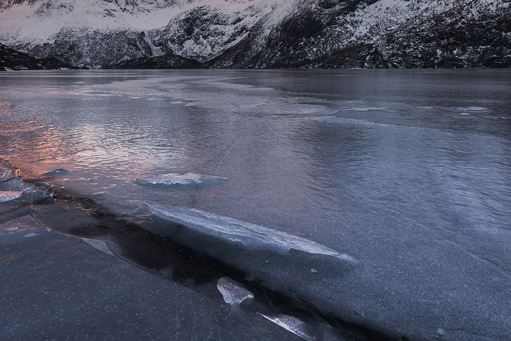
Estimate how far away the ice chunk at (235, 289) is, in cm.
355.7
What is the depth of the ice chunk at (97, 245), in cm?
442.2
